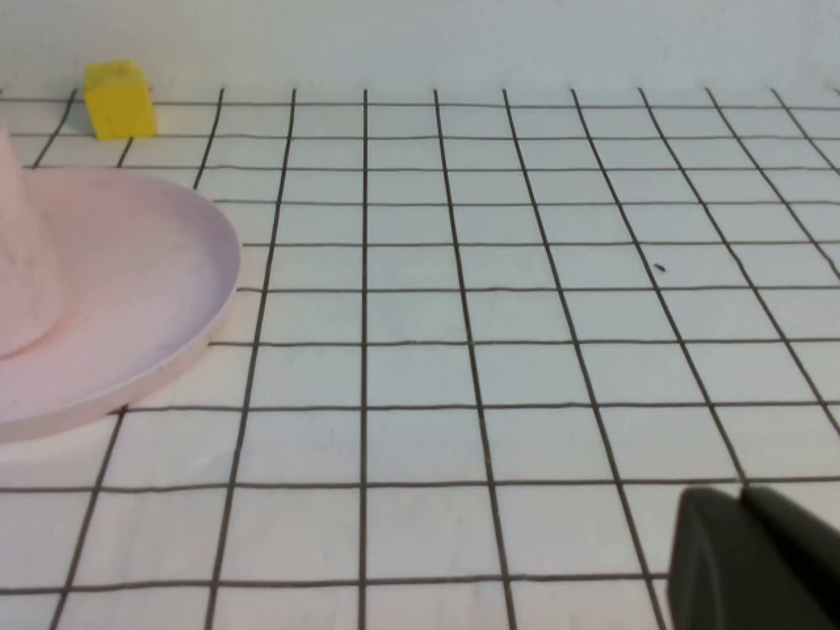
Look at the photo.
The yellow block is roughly 4.0 cm across.
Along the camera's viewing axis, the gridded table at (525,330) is 40.7 cm out.
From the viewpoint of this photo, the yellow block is 51.3 cm away.
